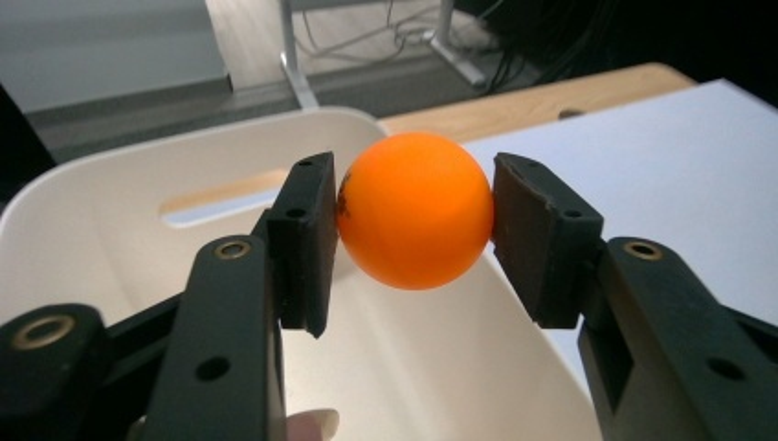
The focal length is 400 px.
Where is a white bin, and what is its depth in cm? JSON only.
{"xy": [111, 221], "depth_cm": 21.9}
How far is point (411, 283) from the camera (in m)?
0.12
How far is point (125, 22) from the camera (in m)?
1.40
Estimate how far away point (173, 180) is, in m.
0.22
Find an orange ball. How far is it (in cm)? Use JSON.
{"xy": [415, 210], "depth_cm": 10.4}
